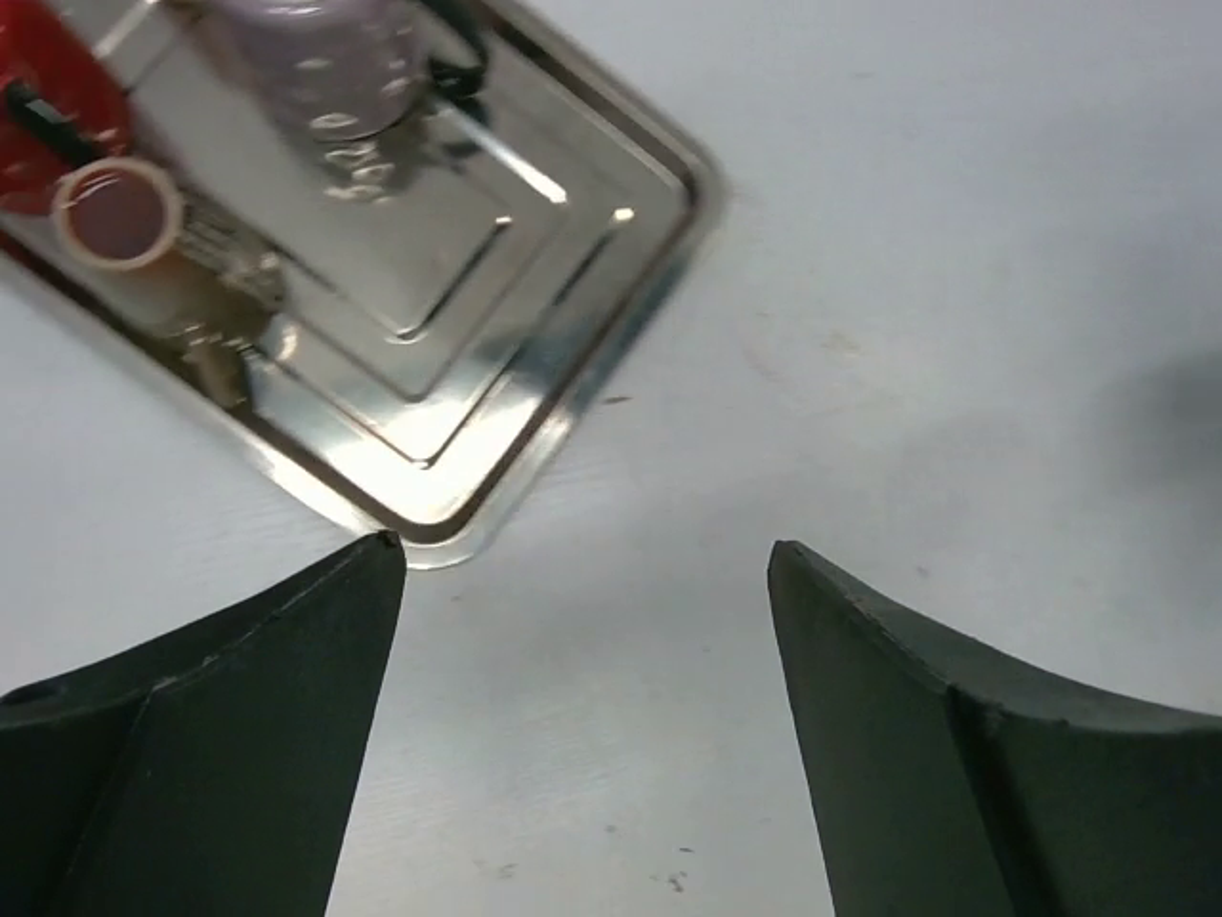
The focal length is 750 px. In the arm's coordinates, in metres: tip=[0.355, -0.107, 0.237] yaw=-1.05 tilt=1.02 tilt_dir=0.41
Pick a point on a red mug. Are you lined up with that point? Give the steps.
Red mug: pixel (44, 56)
Where the gripper would land, going straight down: (523, 557)
Gap right in the image ~ -0.198 m
Gap up in the image ~ 0.195 m
Image right, in the arm's axes = (cos(yaw), sin(yaw)) = (cos(-1.05), sin(-1.05)) = (0.498, -0.867)
Image up, in the arm's axes = (-sin(yaw), cos(yaw)) = (0.867, 0.498)
Move = gap right * image right + gap up * image up = -0.198 * (0.498, -0.867) + 0.195 * (0.867, 0.498) = (0.070, 0.269) m
Goal = tip + move = (0.355, -0.107) + (0.070, 0.269) = (0.425, 0.162) m
Distance to move = sqrt(0.070**2 + 0.269**2) = 0.278 m
Lined up (within 0.02 m)? 0.278 >= 0.02, so no
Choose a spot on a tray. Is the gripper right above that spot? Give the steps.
Tray: pixel (482, 258)
Where the gripper would land, going straight down: (523, 557)
Gap right in the image ~ -0.024 m
Gap up in the image ~ 0.145 m
Image right, in the arm's axes = (cos(yaw), sin(yaw)) = (cos(-1.05), sin(-1.05)) = (0.498, -0.867)
Image up, in the arm's axes = (-sin(yaw), cos(yaw)) = (0.867, 0.498)
Move = gap right * image right + gap up * image up = -0.024 * (0.498, -0.867) + 0.145 * (0.867, 0.498) = (0.114, 0.093) m
Goal = tip + move = (0.355, -0.107) + (0.114, 0.093) = (0.469, -0.014) m
Distance to move = sqrt(0.114**2 + 0.093**2) = 0.147 m
Lined up (within 0.02 m)? 0.147 >= 0.02, so no
